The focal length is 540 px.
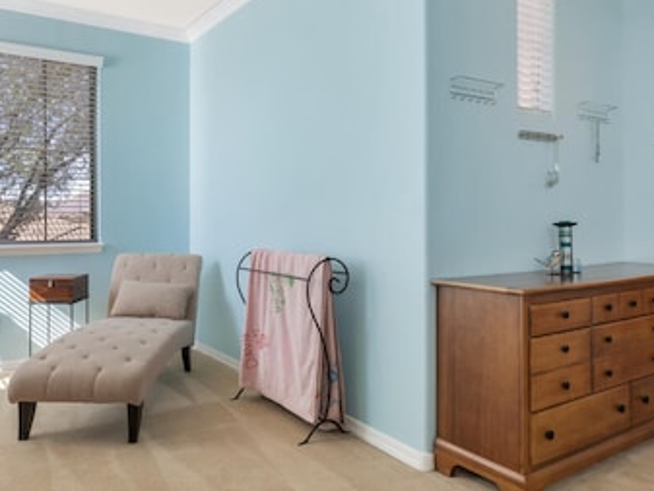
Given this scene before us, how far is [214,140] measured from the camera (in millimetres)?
4416

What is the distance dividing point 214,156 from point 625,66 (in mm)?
2989

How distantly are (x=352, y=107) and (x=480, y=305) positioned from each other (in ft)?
4.16

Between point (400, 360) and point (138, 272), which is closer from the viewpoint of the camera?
point (400, 360)

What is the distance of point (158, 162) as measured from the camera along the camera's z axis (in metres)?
4.66

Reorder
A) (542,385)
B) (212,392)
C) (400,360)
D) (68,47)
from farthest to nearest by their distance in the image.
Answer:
(68,47)
(212,392)
(400,360)
(542,385)

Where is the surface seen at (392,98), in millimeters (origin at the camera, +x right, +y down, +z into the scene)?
(319, -733, 2671)

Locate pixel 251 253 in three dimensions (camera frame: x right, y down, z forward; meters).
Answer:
(-0.54, 0.05, 3.78)

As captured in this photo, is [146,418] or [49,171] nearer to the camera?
[146,418]

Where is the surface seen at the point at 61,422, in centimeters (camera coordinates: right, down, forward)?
(-150, 99, 301)

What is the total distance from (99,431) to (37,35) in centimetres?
304

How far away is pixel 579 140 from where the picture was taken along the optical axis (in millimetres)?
3203

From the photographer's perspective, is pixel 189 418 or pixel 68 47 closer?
pixel 189 418

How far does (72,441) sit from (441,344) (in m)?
1.91

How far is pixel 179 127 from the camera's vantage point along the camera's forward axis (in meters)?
4.75

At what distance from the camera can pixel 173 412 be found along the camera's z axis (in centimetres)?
318

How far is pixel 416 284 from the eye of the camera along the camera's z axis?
8.42ft

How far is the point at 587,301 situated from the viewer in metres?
2.45

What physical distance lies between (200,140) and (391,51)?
2.43 metres

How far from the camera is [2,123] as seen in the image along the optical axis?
12.8 ft

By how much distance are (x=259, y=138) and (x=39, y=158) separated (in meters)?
1.77

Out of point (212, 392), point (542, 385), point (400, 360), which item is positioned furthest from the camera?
point (212, 392)

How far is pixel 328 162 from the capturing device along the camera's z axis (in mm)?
3126
